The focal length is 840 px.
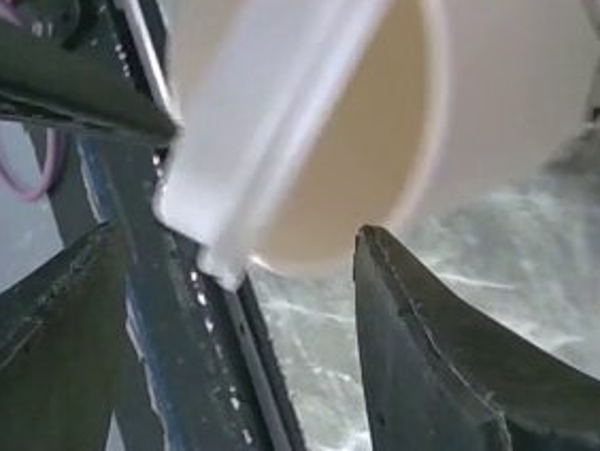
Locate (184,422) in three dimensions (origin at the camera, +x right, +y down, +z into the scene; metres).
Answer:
(-0.060, 0.101, 0.442)

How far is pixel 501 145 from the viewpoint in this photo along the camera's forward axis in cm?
18.1

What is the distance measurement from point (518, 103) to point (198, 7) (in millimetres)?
72

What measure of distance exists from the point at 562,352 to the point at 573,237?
38 mm

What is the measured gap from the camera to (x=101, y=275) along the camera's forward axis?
12.7cm

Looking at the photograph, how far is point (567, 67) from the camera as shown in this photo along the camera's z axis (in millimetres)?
197

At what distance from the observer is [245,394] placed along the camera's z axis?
1.326 feet

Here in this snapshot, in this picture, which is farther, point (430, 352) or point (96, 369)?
point (96, 369)

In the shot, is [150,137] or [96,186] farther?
[96,186]

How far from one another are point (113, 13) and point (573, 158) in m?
0.267

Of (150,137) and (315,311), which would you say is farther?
(315,311)

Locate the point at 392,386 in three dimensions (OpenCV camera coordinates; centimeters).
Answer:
(1.1, 2.0, 10.8)

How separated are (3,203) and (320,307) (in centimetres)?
30.4

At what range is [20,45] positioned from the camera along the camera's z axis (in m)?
0.183

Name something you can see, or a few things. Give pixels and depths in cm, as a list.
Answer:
- paper cup (509, 71): 17.0 cm

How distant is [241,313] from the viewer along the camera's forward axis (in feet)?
1.310

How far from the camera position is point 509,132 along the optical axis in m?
0.180

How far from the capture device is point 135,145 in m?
0.436
